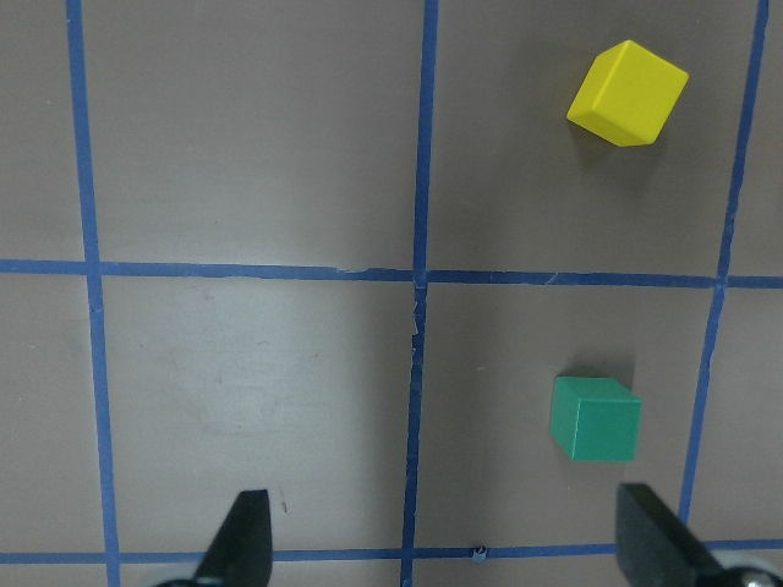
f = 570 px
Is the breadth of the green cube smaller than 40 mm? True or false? false
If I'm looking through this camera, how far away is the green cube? 415 mm
